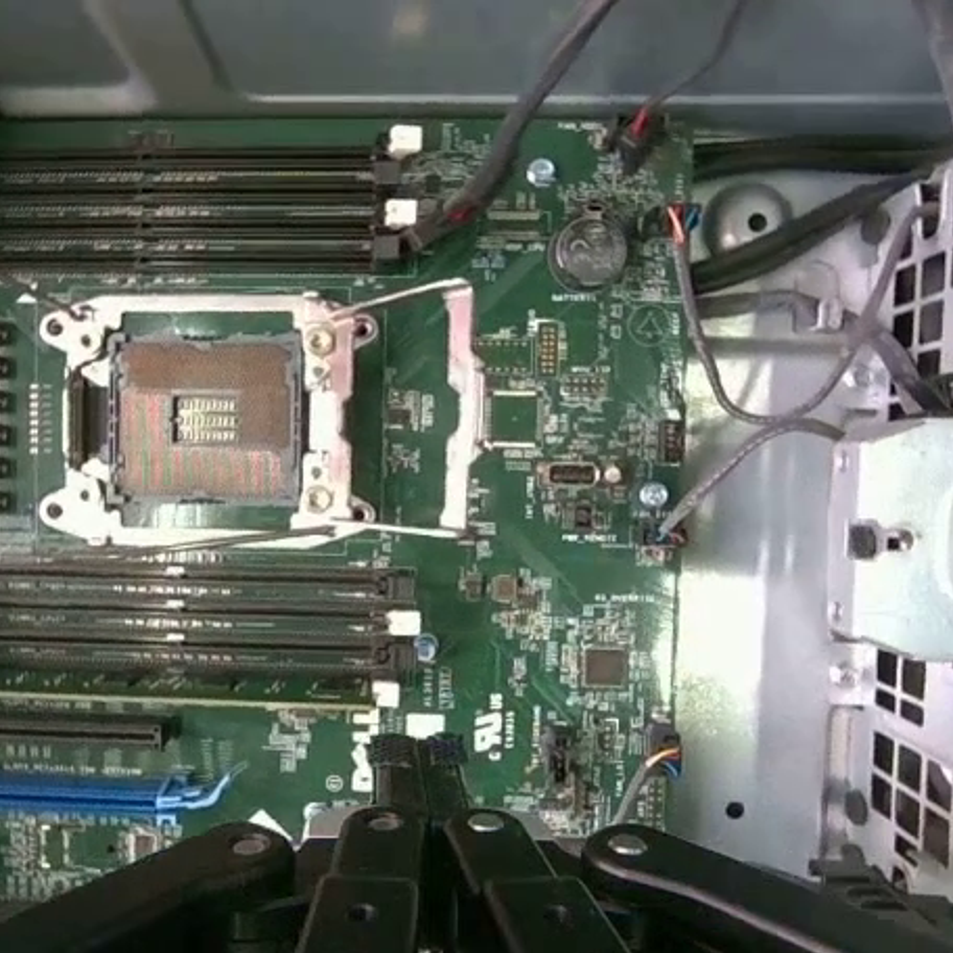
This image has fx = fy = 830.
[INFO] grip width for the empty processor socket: 5.7 centimetres
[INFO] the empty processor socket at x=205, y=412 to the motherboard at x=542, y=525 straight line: 10.7 centimetres
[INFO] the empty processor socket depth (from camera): 24.8 centimetres
